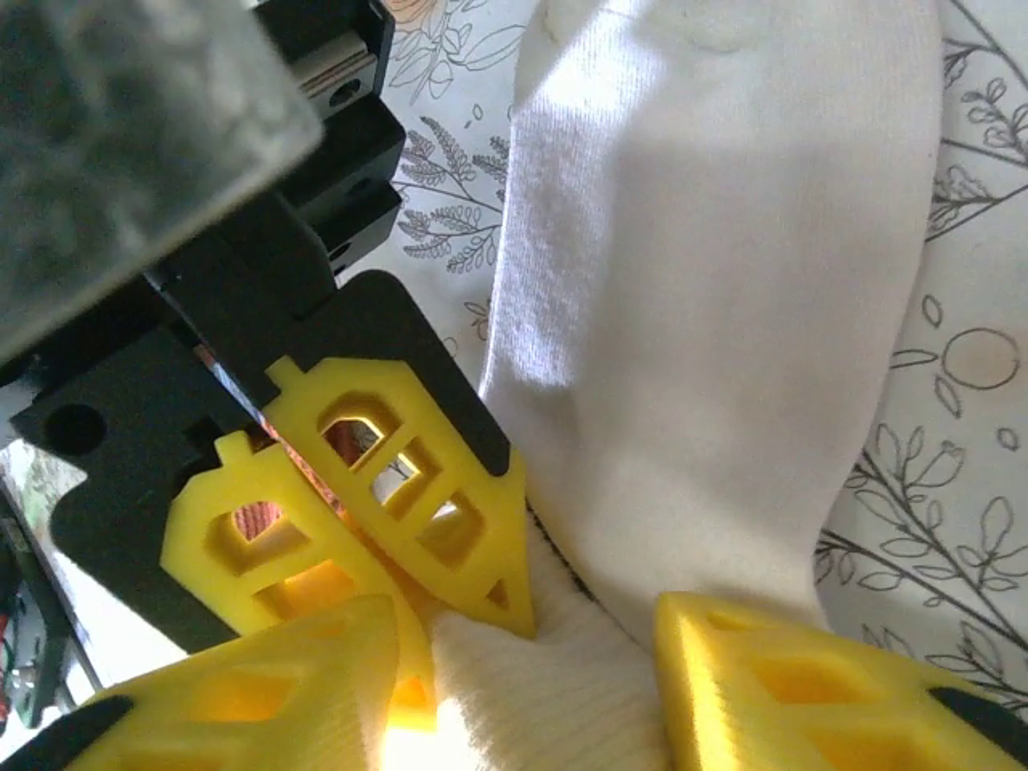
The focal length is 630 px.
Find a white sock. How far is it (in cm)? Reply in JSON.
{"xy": [723, 161], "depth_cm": 10.9}
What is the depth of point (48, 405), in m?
0.08
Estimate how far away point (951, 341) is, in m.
0.09
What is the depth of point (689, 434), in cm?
11.2
